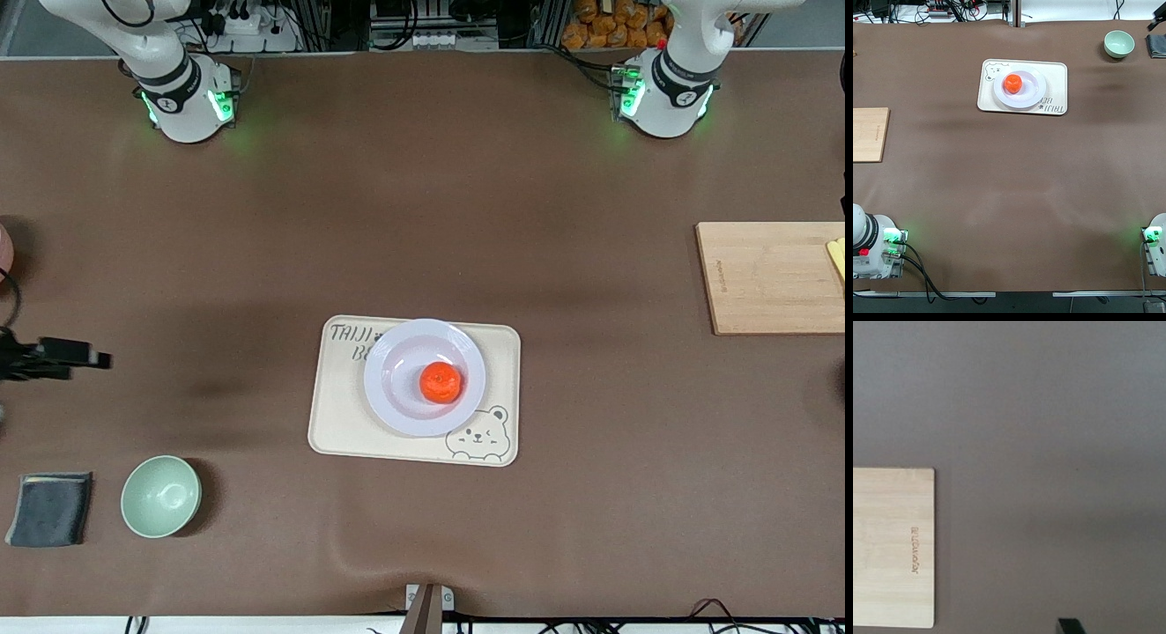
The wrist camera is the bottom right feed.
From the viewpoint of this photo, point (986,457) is 63 centimeters away.
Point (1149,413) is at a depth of 64 centimeters.
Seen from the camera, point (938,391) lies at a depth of 61 centimeters.
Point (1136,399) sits 63 centimeters from the camera.
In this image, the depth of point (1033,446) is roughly 63 centimeters.
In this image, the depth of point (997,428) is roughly 62 centimeters.
